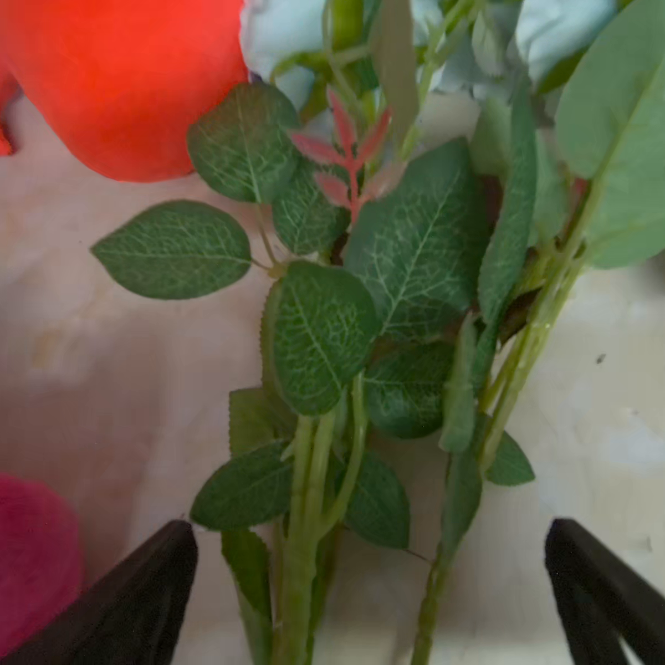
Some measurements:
quick one: does the orange plush at (x=119, y=67) move right or left to get to the pale blue-white artificial rose bouquet at (x=423, y=273)?
right
With respect to the image's vertical axis, is the orange plush at (x=119, y=67) displaced down or up from the pale blue-white artificial rose bouquet at (x=423, y=273)?
up
Would going 0.055 m forward leave the gripper's fingertips short of the orange plush at (x=119, y=67)? Answer yes or no.
yes
